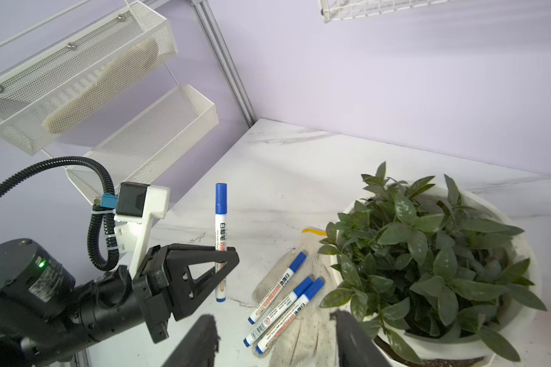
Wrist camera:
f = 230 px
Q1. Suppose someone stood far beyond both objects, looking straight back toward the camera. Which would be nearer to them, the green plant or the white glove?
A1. the white glove

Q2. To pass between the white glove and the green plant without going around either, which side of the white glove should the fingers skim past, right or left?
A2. right

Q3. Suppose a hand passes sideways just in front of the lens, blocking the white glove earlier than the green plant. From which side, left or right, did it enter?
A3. left

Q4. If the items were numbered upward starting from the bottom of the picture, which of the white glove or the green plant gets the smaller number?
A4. the white glove

